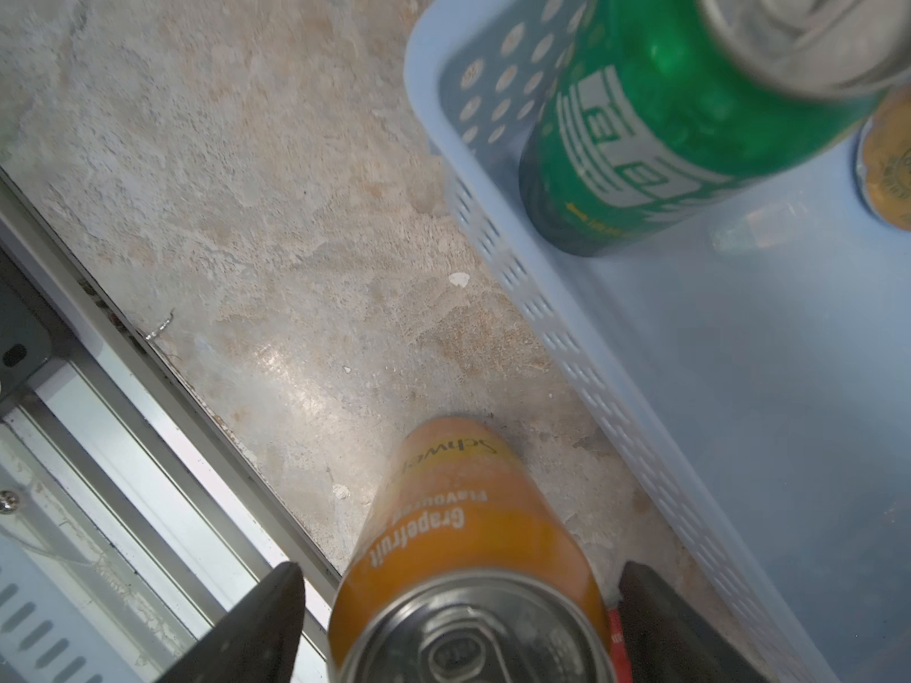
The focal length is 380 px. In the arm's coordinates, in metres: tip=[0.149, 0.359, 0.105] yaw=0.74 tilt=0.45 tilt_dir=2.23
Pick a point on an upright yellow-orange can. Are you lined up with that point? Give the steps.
Upright yellow-orange can: at (463, 519)
Spot straight below the gripper: (464, 578)
Gap right in the image ≈ -0.001 m
Gap up in the image ≈ 0.017 m
Image right, in the arm's axes = (cos(yaw), sin(yaw)) = (cos(0.74), sin(0.74)) = (0.738, 0.674)
Image up, in the arm's axes = (-sin(yaw), cos(yaw)) = (-0.674, 0.738)
Move = gap right * image right + gap up * image up = -0.001 * (0.738, 0.674) + 0.017 * (-0.674, 0.738) = (-0.012, 0.012) m
Goal = tip + move = (0.149, 0.359) + (-0.012, 0.012) = (0.137, 0.371) m
Length of the move = sqrt((-0.012)^2 + 0.012^2) = 0.017 m
Lined up (within 0.02 m)? 0.017 < 0.02, so yes
